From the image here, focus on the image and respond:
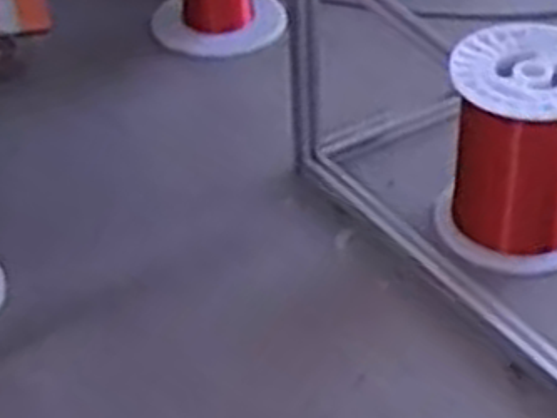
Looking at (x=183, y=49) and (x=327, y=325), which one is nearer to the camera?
(x=327, y=325)

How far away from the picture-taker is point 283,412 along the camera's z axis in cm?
132.2

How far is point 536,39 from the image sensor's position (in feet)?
4.81

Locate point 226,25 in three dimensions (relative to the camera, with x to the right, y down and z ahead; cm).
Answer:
(-8.2, -29.3, 198.4)

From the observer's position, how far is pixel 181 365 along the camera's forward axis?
1.38 m

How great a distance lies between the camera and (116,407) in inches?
52.55

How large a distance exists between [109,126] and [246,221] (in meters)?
0.28

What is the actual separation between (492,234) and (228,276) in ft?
1.08

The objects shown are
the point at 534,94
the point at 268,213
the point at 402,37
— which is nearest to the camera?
the point at 534,94

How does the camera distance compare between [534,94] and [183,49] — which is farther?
[183,49]

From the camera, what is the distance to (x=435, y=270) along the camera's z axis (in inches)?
59.45

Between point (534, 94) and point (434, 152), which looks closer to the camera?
point (534, 94)

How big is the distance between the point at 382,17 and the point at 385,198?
317 mm

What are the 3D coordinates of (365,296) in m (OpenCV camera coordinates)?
(0.103, 0.105, 1.459)

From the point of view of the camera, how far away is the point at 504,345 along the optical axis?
54.23 inches

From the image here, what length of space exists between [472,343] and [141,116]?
61.9 centimetres

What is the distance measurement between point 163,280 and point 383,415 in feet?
1.11

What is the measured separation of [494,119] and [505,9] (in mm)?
595

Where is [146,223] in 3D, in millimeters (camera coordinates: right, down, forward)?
(-166, 18, 1573)

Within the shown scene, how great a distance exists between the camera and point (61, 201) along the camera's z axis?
5.242 feet

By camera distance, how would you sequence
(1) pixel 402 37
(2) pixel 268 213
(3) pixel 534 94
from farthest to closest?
(1) pixel 402 37
(2) pixel 268 213
(3) pixel 534 94

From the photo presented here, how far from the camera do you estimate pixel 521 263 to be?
150.2 centimetres

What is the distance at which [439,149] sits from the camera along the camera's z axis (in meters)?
1.66
